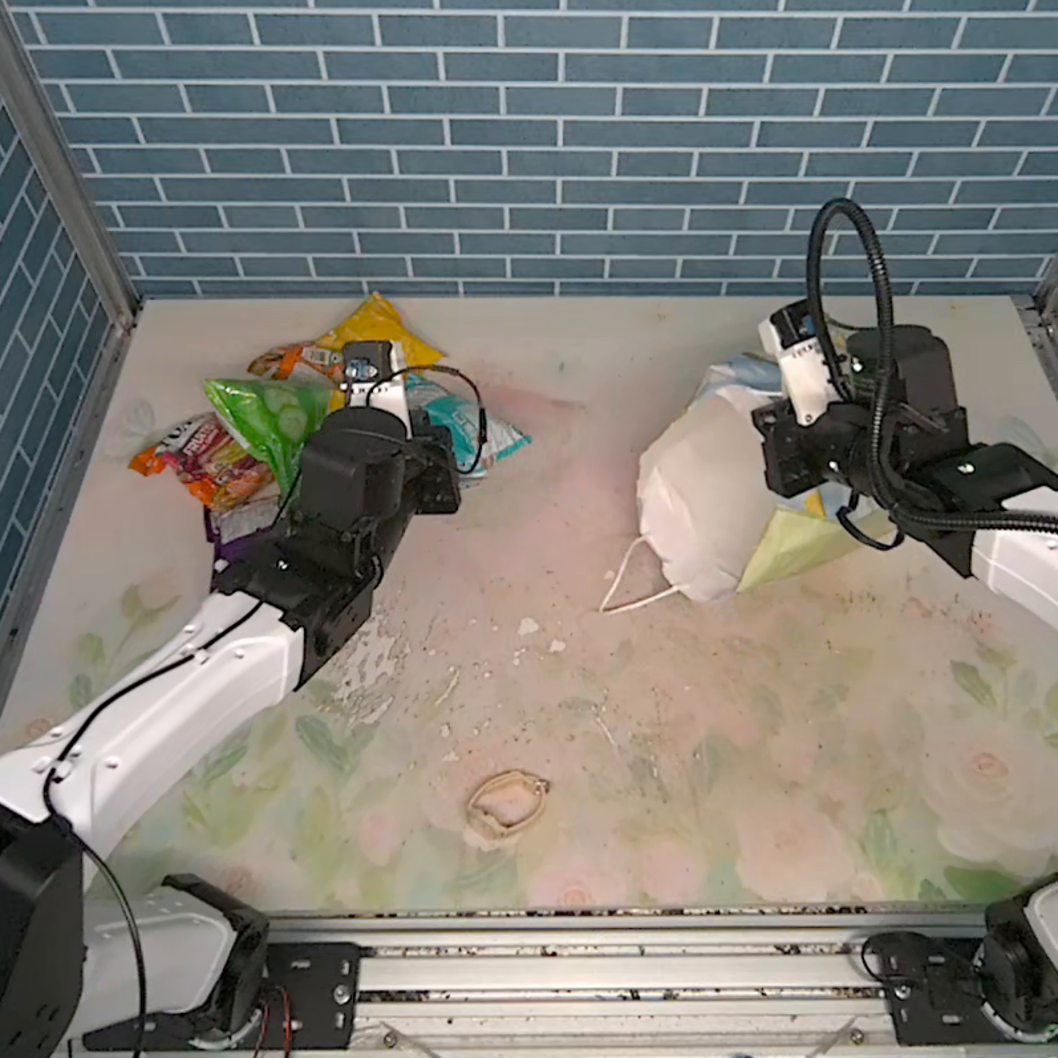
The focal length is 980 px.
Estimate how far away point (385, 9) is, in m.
0.989
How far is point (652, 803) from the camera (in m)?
0.853
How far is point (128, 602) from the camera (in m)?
0.978
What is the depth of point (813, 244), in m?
0.692
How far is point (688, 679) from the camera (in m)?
0.924
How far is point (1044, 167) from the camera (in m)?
1.129
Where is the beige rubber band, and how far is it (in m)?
(475, 817), 0.826 m
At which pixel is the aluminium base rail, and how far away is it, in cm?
(446, 984), 76.8 cm
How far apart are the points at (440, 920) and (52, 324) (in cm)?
77.6
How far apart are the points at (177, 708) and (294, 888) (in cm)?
39.5
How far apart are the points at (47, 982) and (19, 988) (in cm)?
1.9
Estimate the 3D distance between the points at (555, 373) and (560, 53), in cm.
37.0
